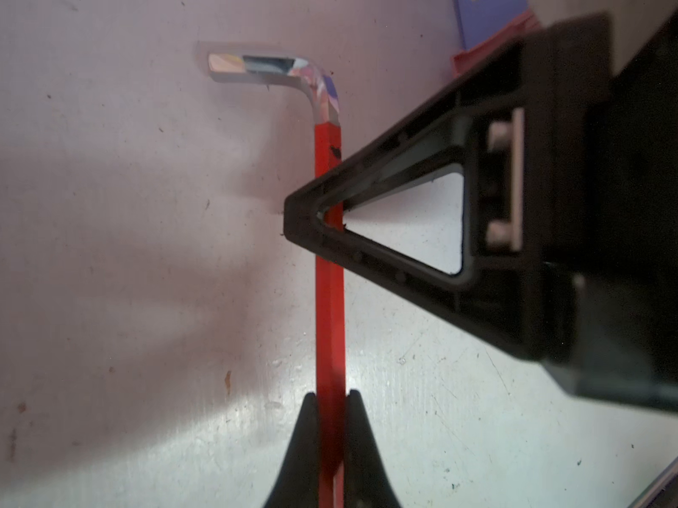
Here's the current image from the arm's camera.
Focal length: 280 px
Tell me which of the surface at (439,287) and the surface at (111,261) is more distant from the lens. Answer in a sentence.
The surface at (111,261) is farther.

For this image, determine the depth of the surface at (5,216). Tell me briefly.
88 mm or so.

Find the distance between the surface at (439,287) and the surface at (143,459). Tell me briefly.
Looks like 126 mm.

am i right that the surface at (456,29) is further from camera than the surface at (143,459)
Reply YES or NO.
YES

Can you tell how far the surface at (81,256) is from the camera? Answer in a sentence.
Its depth is about 97 mm.

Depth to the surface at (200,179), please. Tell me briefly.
Roughly 115 mm from the viewpoint.

